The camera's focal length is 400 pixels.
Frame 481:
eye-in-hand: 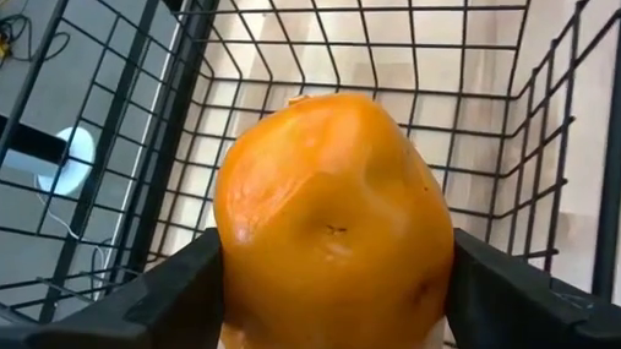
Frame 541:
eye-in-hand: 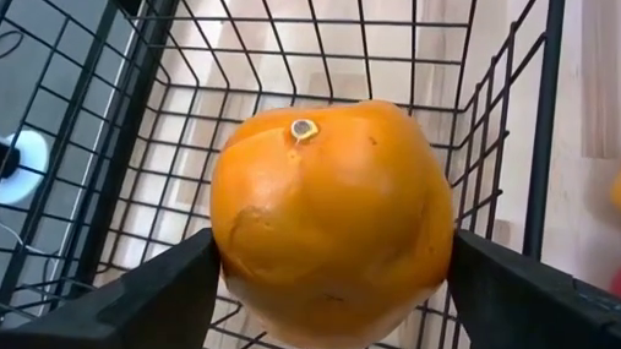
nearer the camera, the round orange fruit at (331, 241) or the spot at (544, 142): round orange fruit at (331, 241)
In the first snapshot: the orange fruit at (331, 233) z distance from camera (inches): 3.3
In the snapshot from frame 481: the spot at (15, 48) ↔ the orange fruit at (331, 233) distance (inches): 98.1
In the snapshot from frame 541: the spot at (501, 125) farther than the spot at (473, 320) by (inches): 2.7
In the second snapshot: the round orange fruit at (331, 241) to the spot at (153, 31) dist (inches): 12.4
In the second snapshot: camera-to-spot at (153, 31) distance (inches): 13.1
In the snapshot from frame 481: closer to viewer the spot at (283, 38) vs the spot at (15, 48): spot at (283, 38)
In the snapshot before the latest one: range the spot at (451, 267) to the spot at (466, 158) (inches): 6.8
